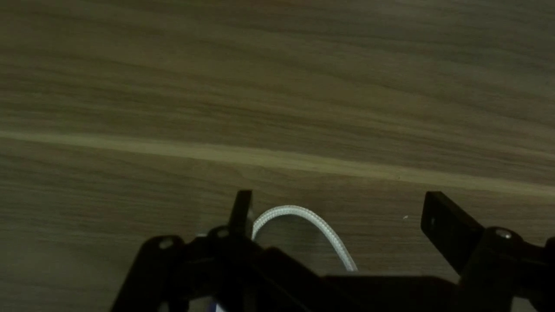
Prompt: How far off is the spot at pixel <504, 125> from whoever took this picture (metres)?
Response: approximately 0.220 metres

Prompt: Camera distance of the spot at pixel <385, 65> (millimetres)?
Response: approximately 199 millimetres

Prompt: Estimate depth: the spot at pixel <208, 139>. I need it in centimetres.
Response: approximately 20.8 centimetres

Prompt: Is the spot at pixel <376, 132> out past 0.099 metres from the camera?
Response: yep

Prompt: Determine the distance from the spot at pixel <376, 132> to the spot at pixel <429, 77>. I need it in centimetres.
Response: approximately 4.7 centimetres

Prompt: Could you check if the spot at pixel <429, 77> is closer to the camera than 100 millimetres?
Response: nope

